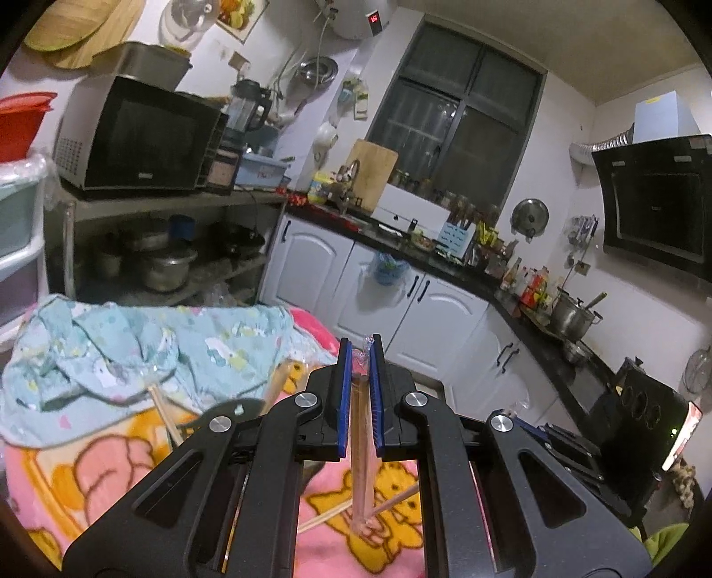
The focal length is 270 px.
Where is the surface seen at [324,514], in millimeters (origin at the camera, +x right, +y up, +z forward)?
(-45, -328, 285)

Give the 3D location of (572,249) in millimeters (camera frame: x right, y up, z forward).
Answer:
(1502, 232, 1463)

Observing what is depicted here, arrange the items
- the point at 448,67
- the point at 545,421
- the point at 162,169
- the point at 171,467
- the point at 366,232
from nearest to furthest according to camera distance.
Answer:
the point at 171,467 < the point at 162,169 < the point at 545,421 < the point at 366,232 < the point at 448,67

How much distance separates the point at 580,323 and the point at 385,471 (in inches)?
42.66

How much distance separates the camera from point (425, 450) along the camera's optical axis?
0.207 feet

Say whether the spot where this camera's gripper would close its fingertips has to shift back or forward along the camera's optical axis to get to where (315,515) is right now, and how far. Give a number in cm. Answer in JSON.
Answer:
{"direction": "forward", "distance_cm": 15.0}

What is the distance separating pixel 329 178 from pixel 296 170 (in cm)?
27.8

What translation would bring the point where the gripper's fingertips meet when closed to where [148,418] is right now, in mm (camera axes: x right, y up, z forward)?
(-318, -173, 163)

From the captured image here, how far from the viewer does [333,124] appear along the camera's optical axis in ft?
5.557

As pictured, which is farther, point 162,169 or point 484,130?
point 484,130

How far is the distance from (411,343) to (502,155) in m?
1.555

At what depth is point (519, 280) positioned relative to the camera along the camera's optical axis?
1.684 m

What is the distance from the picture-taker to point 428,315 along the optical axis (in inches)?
57.97

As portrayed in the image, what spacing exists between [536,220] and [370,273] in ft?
4.292

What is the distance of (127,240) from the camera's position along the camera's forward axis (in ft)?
2.194

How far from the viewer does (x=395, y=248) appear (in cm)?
141.8

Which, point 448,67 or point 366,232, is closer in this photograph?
point 366,232

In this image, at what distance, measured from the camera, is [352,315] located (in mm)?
1550

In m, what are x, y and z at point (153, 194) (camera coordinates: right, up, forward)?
(-0.538, 0.234, 0.557)

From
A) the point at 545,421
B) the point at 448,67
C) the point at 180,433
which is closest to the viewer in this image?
the point at 180,433

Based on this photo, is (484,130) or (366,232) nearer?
(366,232)

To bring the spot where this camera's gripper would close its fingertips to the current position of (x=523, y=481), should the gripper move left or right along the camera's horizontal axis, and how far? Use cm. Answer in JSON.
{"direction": "right", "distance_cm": 3.9}

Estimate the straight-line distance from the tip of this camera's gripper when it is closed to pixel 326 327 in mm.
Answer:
1498

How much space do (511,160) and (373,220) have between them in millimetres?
1200

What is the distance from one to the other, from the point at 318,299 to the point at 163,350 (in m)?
1.189

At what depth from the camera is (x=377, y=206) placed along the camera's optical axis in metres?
1.897

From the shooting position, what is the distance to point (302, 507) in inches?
11.26
